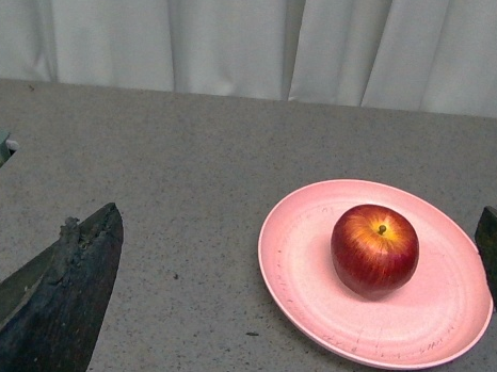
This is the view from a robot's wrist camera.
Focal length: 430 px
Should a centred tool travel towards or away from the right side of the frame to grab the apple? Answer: towards
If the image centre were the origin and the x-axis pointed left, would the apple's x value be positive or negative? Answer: negative
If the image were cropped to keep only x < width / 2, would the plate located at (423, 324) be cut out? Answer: yes
